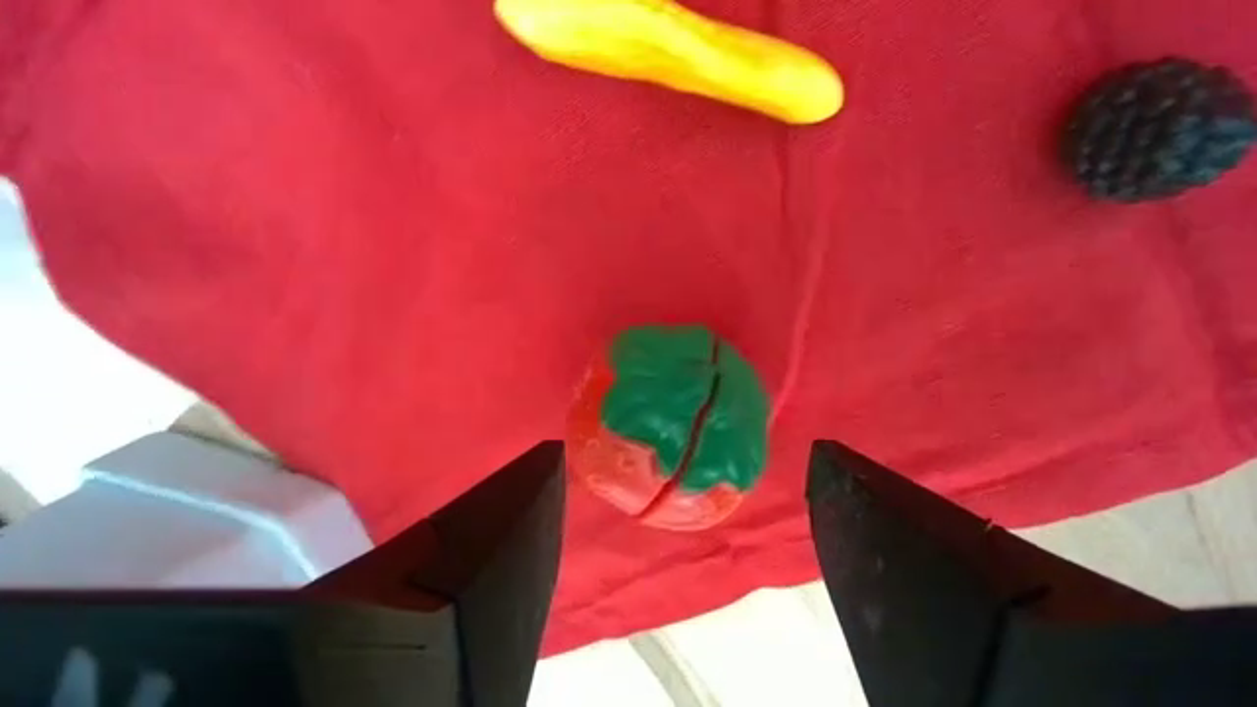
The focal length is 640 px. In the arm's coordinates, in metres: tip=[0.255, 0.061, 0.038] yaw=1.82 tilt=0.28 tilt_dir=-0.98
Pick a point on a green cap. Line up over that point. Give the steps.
Green cap: pixel (668, 427)
Spot straight below the gripper: (701, 447)
Offset right in the picture ≈ -0.007 m
Offset up in the picture ≈ 0.003 m
Picture right, in the arm's axes = (cos(yaw), sin(yaw)) = (cos(1.82), sin(1.82)) = (-0.247, 0.969)
Picture up, in the arm's axes = (-sin(yaw), cos(yaw)) = (-0.969, -0.247)
Move = offset right × picture right + offset up × picture up = -0.007 × (-0.247, 0.969) + 0.003 × (-0.969, -0.247) = (-0.001, -0.008) m
Target = tip + move = (0.255, 0.061) + (-0.001, -0.008) = (0.254, 0.053) m
Distance to move = √((-0.001)² + (-0.008)²) = 0.008 m
Lined up already (within 0.02 m)? 0.008 < 0.02, so yes
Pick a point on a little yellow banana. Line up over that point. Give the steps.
Little yellow banana: pixel (670, 57)
Spot straight below the gripper: (701, 447)
Offset right in the picture ≈ -0.013 m
Offset up in the picture ≈ 0.064 m
Picture right, in the arm's axes = (cos(yaw), sin(yaw)) = (cos(1.82), sin(1.82)) = (-0.247, 0.969)
Picture up, in the arm's axes = (-sin(yaw), cos(yaw)) = (-0.969, -0.247)
Move = offset right × picture right + offset up × picture up = -0.013 × (-0.247, 0.969) + 0.064 × (-0.969, -0.247) = (-0.059, -0.028) m
Target = tip + move = (0.255, 0.061) + (-0.059, -0.028) = (0.196, 0.033) m
Distance to move = √((-0.059)² + (-0.028)²) = 0.065 m
Lined up already (within 0.02 m)? 0.065 ≥ 0.02, so no
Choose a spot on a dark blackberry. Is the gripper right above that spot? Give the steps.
Dark blackberry: pixel (1159, 128)
Spot straight below the gripper: (701, 447)
Offset right in the picture ≈ 0.064 m
Offset up in the picture ≈ 0.054 m
Picture right, in the arm's axes = (cos(yaw), sin(yaw)) = (cos(1.82), sin(1.82)) = (-0.247, 0.969)
Picture up, in the arm's axes = (-sin(yaw), cos(yaw)) = (-0.969, -0.247)
Move = offset right × picture right + offset up × picture up = 0.064 × (-0.247, 0.969) + 0.054 × (-0.969, -0.247) = (-0.068, 0.049) m
Target = tip + move = (0.255, 0.061) + (-0.068, 0.049) = (0.187, 0.110) m
Distance to move = √((-0.068)² + 0.049²) = 0.084 m
Lined up (within 0.02 m)? 0.084 ≥ 0.02, so no
